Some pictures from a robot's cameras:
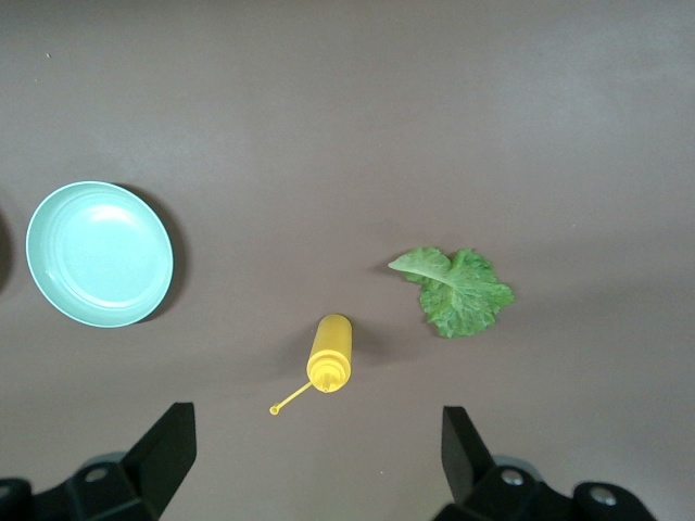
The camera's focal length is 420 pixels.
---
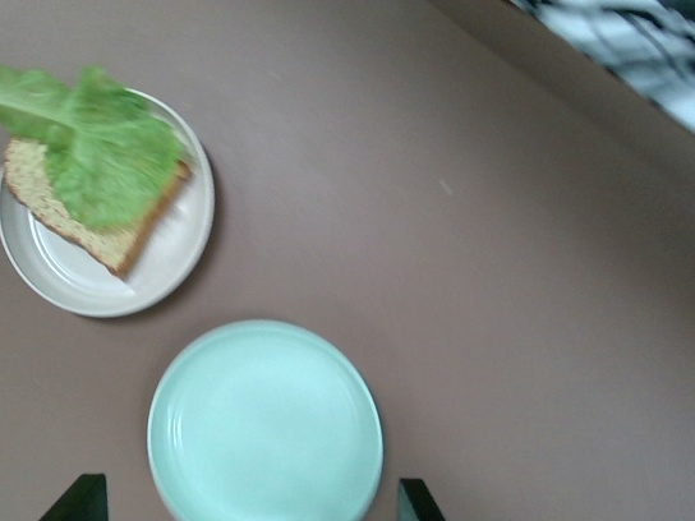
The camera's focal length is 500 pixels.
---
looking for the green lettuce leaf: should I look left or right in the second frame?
left
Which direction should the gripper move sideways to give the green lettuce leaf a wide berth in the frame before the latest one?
left
